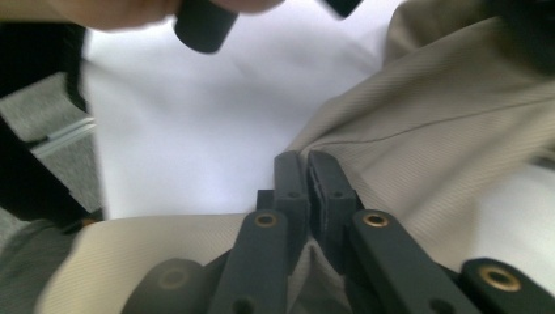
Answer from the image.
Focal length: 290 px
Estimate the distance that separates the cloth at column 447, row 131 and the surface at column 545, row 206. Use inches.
They're about 1.8 in apart.

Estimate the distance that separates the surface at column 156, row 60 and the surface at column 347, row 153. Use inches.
They're about 5.8 in apart.

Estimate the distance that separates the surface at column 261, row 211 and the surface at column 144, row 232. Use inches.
They're about 2.1 in apart.

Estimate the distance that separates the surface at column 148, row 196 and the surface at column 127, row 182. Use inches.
They're about 0.6 in apart.

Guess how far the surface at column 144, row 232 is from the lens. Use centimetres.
Its depth is about 10.3 cm.

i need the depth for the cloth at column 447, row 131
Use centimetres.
Estimated at 12.1 cm.

